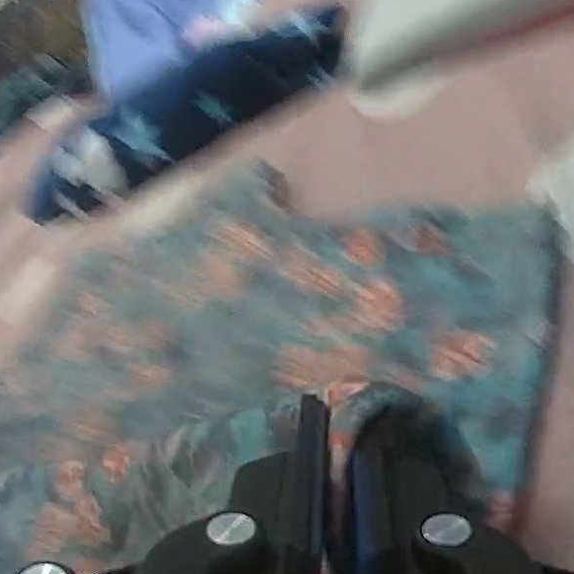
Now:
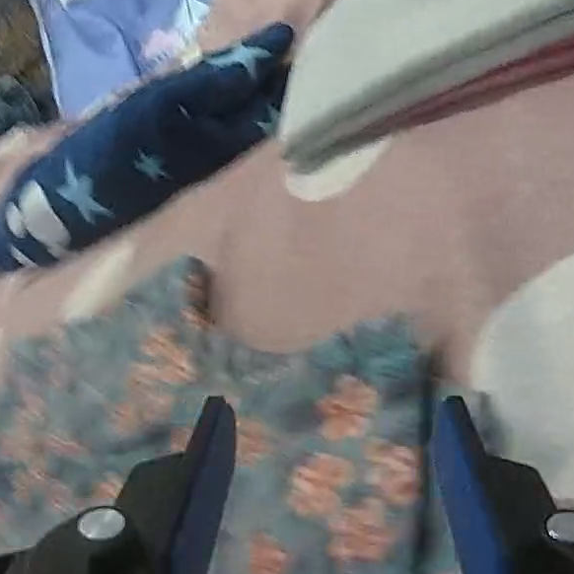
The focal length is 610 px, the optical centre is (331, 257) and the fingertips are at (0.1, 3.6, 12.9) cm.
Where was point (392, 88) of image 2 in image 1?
[448, 29]
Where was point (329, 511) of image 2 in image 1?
[423, 334]
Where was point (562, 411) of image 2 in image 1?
out of view
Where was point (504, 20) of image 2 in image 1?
out of view
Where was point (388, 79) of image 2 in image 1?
[446, 20]
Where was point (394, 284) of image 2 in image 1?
[458, 158]
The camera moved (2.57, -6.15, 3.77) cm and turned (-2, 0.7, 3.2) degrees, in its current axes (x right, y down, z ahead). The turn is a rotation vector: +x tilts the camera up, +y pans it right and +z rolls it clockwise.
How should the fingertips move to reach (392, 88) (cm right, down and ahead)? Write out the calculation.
Same point in image 1: (448, 29)
Lens distortion: too large to triangulate
Estimated depth: about 25.8 cm
Right of the camera: about 2.7 cm
Down from the camera: about -7.4 cm
Offset = (right, down, depth) - fingertips = (2.7, -7.4, 25.8) - (0.1, 3.6, 12.9) = (2.6, -11.0, 12.9) cm
Between the fingers? no
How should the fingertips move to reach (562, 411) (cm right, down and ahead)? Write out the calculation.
Same point in image 1: out of view, so can't triangulate
Estimated depth: about 14.2 cm
Right of the camera: about 5.8 cm
Down from the camera: about 3.9 cm
Offset = (right, down, depth) - fingertips = (5.8, 3.9, 14.2) - (0.1, 3.6, 12.9) = (5.7, 0.3, 1.3) cm
Between the fingers? no
